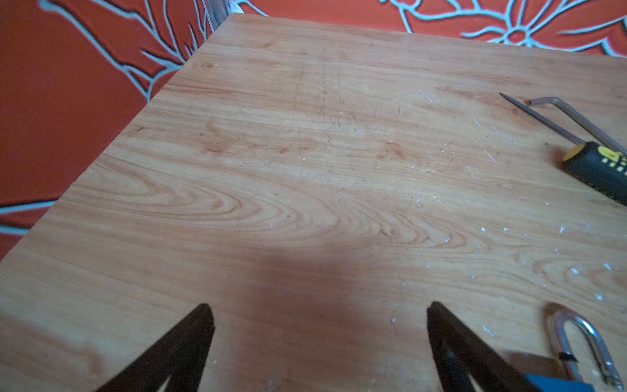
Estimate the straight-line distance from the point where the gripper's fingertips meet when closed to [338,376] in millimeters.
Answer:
68

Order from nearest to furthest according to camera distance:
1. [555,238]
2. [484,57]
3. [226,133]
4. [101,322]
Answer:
1. [101,322]
2. [555,238]
3. [226,133]
4. [484,57]

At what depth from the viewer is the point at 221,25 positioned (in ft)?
1.210

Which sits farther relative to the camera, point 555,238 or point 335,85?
point 335,85

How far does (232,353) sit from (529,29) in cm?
54.6

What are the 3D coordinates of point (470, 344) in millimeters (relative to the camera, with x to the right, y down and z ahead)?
(48, 47, 70)

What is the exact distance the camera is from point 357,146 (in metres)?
0.229

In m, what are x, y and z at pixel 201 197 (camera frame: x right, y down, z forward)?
(-0.105, 0.007, 0.197)

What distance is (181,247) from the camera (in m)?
0.173

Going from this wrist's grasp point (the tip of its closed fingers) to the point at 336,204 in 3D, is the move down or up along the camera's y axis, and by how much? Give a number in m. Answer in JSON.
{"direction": "up", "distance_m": 0.038}

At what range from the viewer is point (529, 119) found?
251 millimetres

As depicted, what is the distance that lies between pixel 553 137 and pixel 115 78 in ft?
1.674

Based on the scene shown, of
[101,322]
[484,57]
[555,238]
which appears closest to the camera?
[101,322]

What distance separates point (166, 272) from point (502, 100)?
15.26 inches

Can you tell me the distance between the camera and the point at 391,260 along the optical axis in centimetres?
16.8

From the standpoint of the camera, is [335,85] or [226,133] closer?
[226,133]

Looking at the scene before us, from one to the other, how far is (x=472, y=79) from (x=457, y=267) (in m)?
0.250

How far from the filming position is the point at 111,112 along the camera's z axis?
271mm

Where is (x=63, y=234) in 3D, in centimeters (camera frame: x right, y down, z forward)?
(-20.8, 3.5, 17.8)

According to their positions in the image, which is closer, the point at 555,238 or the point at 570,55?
the point at 555,238

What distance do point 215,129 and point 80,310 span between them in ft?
0.570

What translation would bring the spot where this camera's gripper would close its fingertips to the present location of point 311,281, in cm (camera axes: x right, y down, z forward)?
(-0.5, 1.2, 6.6)

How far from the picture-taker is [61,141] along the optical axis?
0.230 meters

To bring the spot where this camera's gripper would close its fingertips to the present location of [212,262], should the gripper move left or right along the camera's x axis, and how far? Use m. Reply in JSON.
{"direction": "left", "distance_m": 0.080}

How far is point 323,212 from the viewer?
189mm

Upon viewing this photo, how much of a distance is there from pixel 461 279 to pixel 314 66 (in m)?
0.288

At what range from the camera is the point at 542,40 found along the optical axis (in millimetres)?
348
